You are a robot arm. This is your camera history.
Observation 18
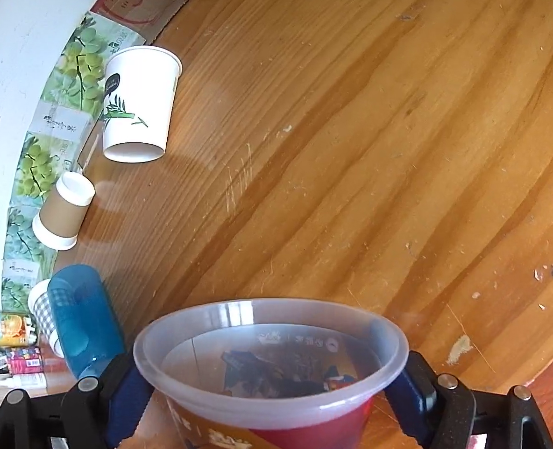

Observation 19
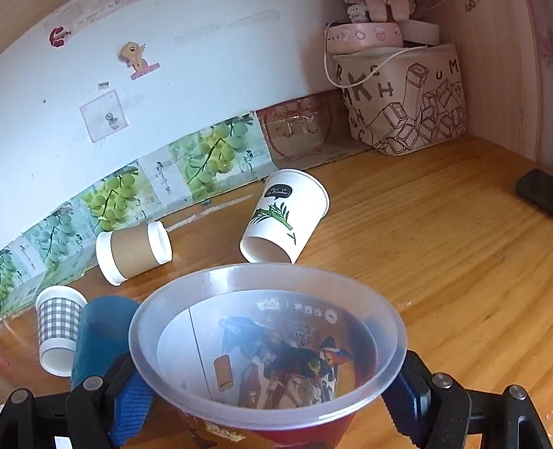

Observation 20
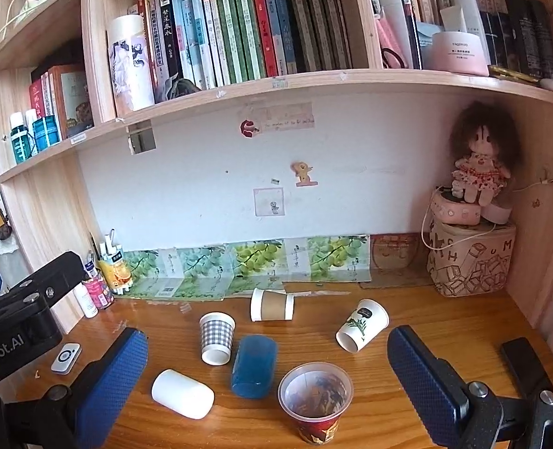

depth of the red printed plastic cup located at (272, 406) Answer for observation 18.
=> 54 mm.
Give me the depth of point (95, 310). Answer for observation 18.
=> 211 mm.
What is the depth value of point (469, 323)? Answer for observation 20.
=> 471 mm.
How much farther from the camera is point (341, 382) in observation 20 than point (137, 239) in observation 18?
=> 86 mm.
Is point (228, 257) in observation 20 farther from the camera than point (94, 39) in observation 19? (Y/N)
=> Y.
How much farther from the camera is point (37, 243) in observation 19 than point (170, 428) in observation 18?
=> 260 mm.
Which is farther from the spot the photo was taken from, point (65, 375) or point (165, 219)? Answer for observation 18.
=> Point (65, 375).
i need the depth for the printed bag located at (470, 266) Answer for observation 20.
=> 523 mm.
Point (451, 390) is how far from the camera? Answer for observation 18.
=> 63 mm.
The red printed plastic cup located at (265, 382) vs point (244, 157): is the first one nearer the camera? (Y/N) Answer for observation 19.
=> Y.
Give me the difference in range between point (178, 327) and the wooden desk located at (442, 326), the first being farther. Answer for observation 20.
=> 120 mm.
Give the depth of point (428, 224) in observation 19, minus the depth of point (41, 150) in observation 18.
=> -89 mm.
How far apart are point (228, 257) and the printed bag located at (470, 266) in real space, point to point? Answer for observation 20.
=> 605 mm.
